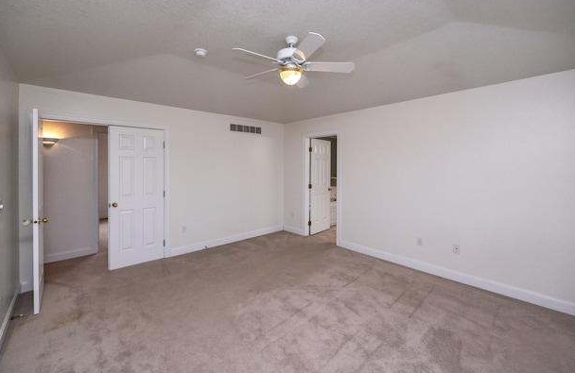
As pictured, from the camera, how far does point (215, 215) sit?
15.6 ft

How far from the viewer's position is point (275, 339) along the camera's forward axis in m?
2.19

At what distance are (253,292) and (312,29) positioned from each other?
2.85 metres

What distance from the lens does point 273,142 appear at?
18.4ft

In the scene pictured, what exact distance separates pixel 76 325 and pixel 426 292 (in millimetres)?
3785

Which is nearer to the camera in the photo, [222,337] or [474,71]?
[222,337]

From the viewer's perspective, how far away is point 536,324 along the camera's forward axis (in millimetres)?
2453

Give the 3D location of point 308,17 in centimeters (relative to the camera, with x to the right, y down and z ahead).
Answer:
(17, -134, 195)

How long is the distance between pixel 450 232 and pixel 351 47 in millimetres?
2748

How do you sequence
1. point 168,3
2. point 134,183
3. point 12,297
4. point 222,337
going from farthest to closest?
point 134,183 > point 12,297 > point 222,337 > point 168,3

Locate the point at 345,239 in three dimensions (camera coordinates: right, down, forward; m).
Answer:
(1.08, 0.99, 4.66)

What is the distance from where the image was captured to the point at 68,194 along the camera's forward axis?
160 inches

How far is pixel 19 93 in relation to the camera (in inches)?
116

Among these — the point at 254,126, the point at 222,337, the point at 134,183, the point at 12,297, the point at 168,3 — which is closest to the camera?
the point at 168,3

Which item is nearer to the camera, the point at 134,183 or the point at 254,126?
the point at 134,183

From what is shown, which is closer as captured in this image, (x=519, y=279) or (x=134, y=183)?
(x=519, y=279)

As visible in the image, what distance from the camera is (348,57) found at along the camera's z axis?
2.65 m

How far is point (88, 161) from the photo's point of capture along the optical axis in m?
4.25

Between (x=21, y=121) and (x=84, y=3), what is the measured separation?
2.27 m

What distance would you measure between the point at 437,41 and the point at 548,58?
1.12 metres

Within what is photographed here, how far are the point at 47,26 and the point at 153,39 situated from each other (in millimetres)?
747

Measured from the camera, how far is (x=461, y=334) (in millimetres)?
2284

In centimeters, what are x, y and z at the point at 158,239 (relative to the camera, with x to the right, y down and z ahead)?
(-214, 87, 406)
